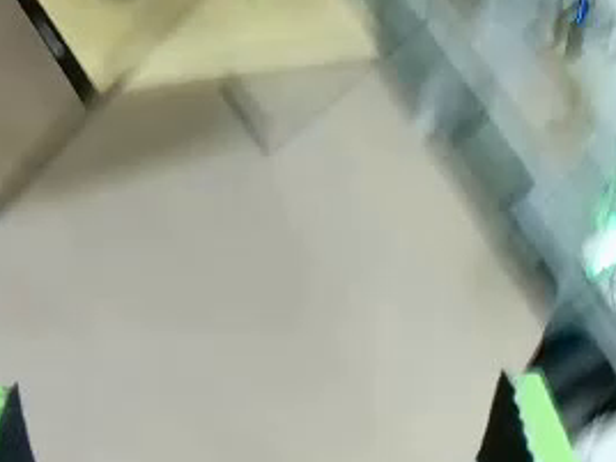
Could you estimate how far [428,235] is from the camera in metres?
1.019

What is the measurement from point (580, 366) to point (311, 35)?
1986mm

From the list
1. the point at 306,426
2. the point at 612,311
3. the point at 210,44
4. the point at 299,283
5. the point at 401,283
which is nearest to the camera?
the point at 210,44

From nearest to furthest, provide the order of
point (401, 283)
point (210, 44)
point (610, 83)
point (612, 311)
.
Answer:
point (210, 44)
point (401, 283)
point (612, 311)
point (610, 83)

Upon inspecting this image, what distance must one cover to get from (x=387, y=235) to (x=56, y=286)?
472 millimetres

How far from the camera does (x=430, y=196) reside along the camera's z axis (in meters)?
1.090

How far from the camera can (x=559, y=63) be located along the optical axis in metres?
2.502

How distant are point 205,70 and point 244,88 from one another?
14.87 inches

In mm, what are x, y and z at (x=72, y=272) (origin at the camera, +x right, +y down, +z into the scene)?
(-160, 30, 555)

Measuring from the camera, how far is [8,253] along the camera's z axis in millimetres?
519

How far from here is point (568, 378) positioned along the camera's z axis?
7.842ft

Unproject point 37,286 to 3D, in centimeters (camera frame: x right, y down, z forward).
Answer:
(-17.5, 3.8, 52.5)

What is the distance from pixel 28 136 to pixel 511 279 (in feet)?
2.489

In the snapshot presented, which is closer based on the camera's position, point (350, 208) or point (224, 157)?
point (224, 157)

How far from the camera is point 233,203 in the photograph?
746 millimetres

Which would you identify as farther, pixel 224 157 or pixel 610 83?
pixel 610 83

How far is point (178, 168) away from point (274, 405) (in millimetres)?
218

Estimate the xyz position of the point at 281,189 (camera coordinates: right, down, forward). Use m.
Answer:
(-0.025, -0.040, 0.818)

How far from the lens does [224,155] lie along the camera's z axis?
77.3 centimetres

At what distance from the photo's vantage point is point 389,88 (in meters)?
1.197

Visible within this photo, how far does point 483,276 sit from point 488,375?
0.172m

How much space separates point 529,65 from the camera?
230.1cm

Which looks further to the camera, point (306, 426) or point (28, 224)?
point (306, 426)
